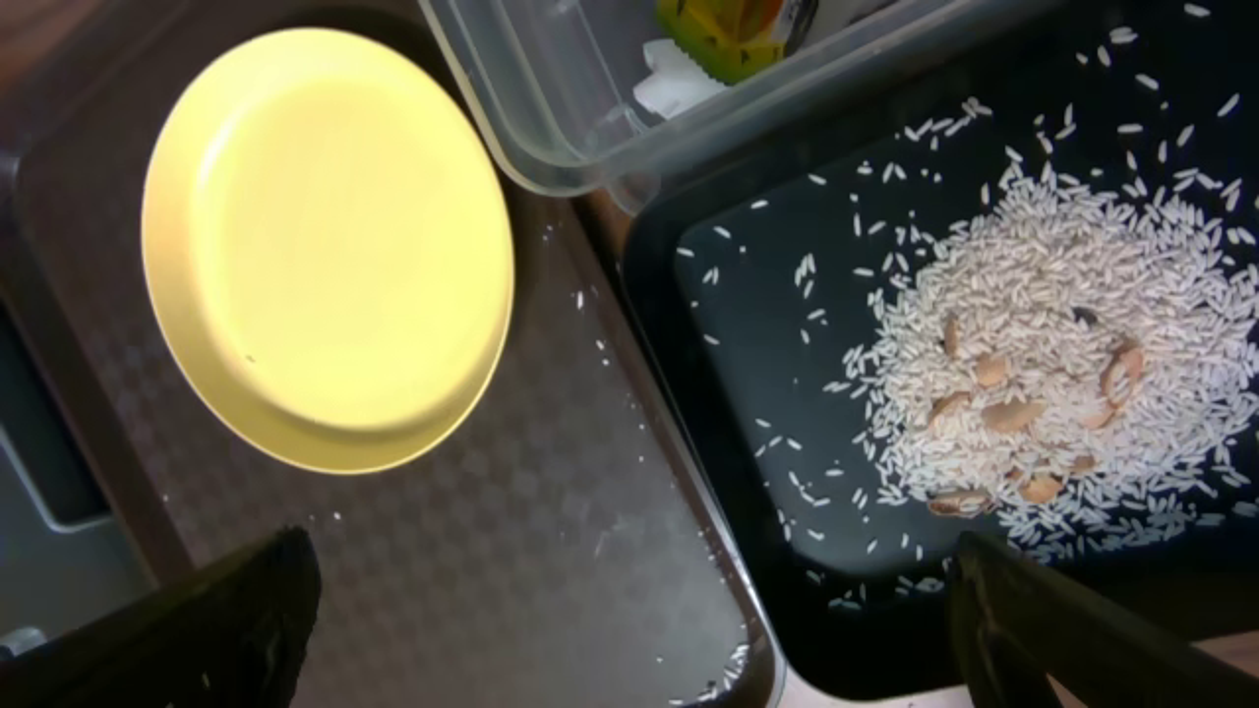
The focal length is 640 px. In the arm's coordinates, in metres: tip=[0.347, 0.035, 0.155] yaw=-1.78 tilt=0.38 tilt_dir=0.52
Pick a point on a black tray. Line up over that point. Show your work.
Black tray: at (868, 655)
Going straight down, the gripper lands at: (733, 381)
Error right in the image ≈ 0.056 m
Error up in the image ≈ -0.105 m
Image right, in the arm's axes = (cos(yaw), sin(yaw)) = (cos(-1.78), sin(-1.78)) = (-0.208, -0.978)
Image up, in the arm's axes = (-sin(yaw), cos(yaw)) = (0.978, -0.208)
Move = error right × image right + error up × image up = 0.056 × (-0.208, -0.978) + (-0.105) × (0.978, -0.208) = (-0.114, -0.033) m
Goal = tip + move = (0.347, 0.035) + (-0.114, -0.033) = (0.233, 0.002) m
Length of the move = √((-0.114)² + (-0.033)²) = 0.119 m
Lined up to begin with (within 0.02 m)? 0.119 ≥ 0.02, so no
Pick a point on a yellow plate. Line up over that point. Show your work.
Yellow plate: at (325, 227)
Going straight down, the gripper lands at: (733, 381)
Error right in the image ≈ -0.181 m
Error up in the image ≈ 0.062 m
Image right, in the arm's axes = (cos(yaw), sin(yaw)) = (cos(-1.78), sin(-1.78)) = (-0.208, -0.978)
Image up, in the arm's axes = (-sin(yaw), cos(yaw)) = (0.978, -0.208)
Move = error right × image right + error up × image up = -0.181 × (-0.208, -0.978) + 0.062 × (0.978, -0.208) = (0.098, 0.164) m
Goal = tip + move = (0.347, 0.035) + (0.098, 0.164) = (0.445, 0.199) m
Length of the move = √(0.098² + 0.164²) = 0.191 m
Lined up to begin with (within 0.02 m)? 0.191 ≥ 0.02, so no
